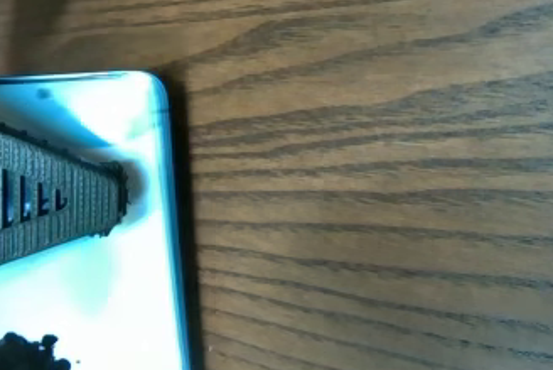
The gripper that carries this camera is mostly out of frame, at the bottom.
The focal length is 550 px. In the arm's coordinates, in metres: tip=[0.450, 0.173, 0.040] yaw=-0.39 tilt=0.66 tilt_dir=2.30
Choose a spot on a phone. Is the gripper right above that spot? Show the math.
Phone: pixel (93, 293)
Spot straight below the gripper: (430, 285)
Offset right in the image ≈ -0.118 m
Offset up in the image ≈ -0.025 m
Image right, in the arm's axes = (cos(yaw), sin(yaw)) = (cos(-0.39), sin(-0.39)) = (0.925, -0.380)
Image up, in the arm's axes = (-sin(yaw), cos(yaw)) = (0.380, 0.925)
Move = offset right * image right + offset up * image up = -0.118 * (0.925, -0.380) + (-0.025) * (0.380, 0.925) = (-0.119, 0.022) m
New position = tip + move = (0.450, 0.173) + (-0.119, 0.022) = (0.331, 0.195) m
Length of the move = sqrt((-0.119)^2 + 0.022^2) = 0.121 m
Lined up (within 0.02 m)? 0.121 >= 0.02, so no
